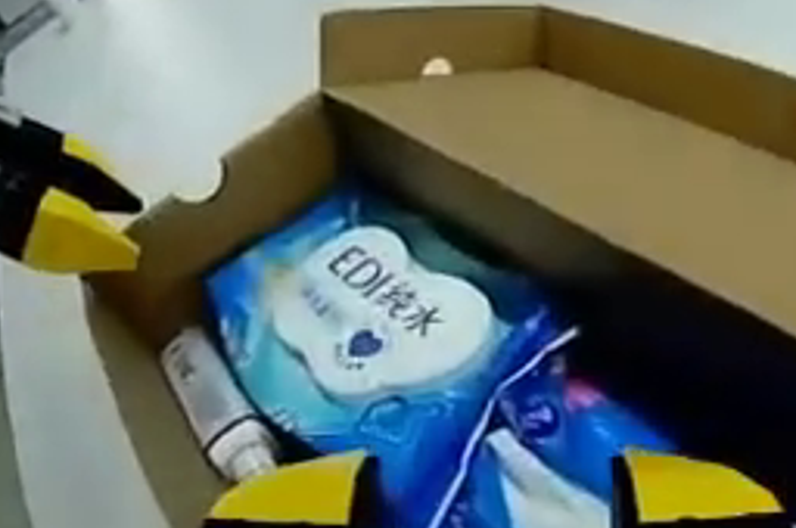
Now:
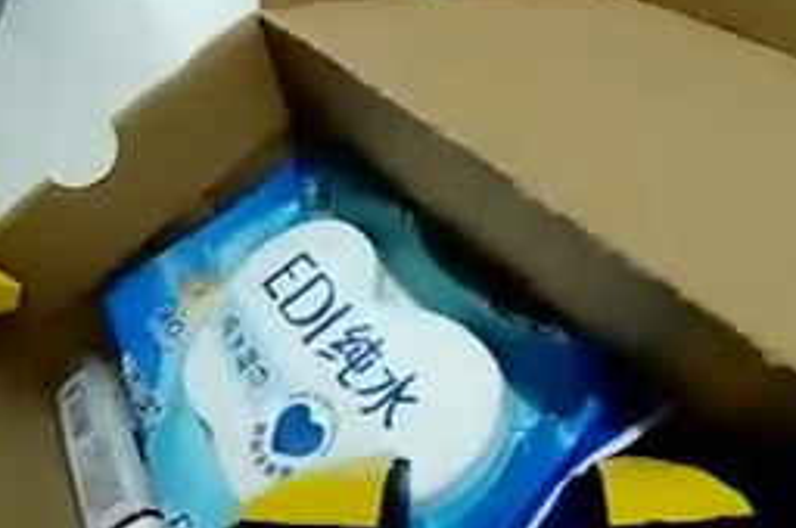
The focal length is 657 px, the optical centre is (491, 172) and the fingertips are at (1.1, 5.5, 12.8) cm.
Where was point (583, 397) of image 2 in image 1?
[538, 309]
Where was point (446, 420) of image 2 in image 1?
[457, 331]
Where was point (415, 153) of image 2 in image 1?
[436, 180]
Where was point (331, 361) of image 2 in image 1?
[382, 305]
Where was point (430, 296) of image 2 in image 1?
[443, 265]
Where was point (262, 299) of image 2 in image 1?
[329, 275]
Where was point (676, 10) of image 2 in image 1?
[605, 89]
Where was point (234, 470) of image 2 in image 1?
[323, 372]
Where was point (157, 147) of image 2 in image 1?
[251, 177]
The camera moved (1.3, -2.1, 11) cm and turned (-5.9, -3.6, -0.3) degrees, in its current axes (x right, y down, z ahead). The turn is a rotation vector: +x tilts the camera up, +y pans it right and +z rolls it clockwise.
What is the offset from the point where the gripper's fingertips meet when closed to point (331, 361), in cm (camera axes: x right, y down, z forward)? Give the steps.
Match in image 1: (382, 305)
Lens distortion: small
With the camera's turn undone = (382, 305) rotated by (5.9, 3.6, 0.3) degrees = (425, 234)
Disparity in y = 234 - 361 = -127 px
Pixels from centre = 234 - 172 = 62 px
Depth = (focal length * move down - pixels from centre * move ahead) / disparity = (657 * (-2.1) - 62 * 11) / (-127) = (-1379.7 - 682) / (-127) = -2061.7 / (-127) = 16.2 cm
Right of the camera ≈ -4.2 cm
Down from the camera ≈ 4.9 cm
From the fingertips = (right, down, depth) - fingertips = (-4.2, 4.9, 16.2) - (1.1, 5.5, 12.8) = (-5.3, -0.6, 3.4) cm
Would the fingertips close on that exact spot? no
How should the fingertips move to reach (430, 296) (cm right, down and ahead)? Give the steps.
Match in image 1: (443, 265)
Lens distortion: small
With the camera's turn undone = (443, 265) rotated by (5.9, 3.6, 0.3) degrees = (484, 196)
Disparity in y = 196 - 296 = -100 px
Pixels from centre = 196 - 172 = 24 px
Depth = (focal length * move down - pixels from centre * move ahead) / disparity = (657 * (-2.1) - 24 * 11) / (-100) = (-1379.7 - 264) / (-100) = -1643.7 / (-100) = 16.4 cm
Right of the camera = (x - centre x) * depth / focal length = (430 - 491) * 16.4 / 657 = -1.5 cm
Down from the camera = (y - centre y) * depth / focal length = (296 - 172) * 16.4 / 657 = 3.1 cm
From the fingertips = (right, down, depth) - fingertips = (-1.5, 3.1, 16.4) - (1.1, 5.5, 12.8) = (-2.6, -2.4, 3.6) cm
Would the fingertips close on that exact spot? no
